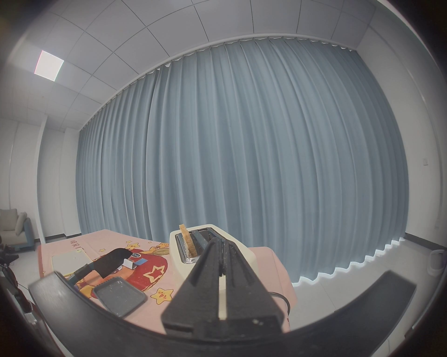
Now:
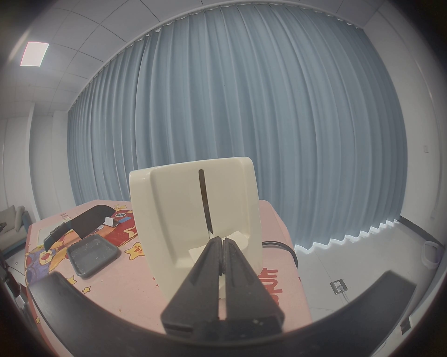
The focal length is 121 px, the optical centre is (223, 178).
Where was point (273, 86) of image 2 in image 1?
[275, 127]
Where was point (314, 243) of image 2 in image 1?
[319, 274]
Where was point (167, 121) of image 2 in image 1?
[177, 159]
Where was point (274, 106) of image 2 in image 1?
[276, 147]
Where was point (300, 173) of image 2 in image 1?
[302, 209]
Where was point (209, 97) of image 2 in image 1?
[216, 139]
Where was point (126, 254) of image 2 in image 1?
[152, 298]
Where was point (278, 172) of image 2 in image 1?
[281, 210]
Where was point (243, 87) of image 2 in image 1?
[247, 129]
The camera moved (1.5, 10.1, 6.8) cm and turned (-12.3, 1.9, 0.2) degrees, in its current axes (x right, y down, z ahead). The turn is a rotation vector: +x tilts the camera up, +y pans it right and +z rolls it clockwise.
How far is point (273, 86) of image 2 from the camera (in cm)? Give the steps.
Match in image 1: (275, 127)
Lens distortion: too large to triangulate
Depth ≈ 77.7 cm
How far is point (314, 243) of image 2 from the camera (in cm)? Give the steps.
Match in image 1: (319, 274)
Lens distortion: too large to triangulate
Depth ≈ 93.6 cm
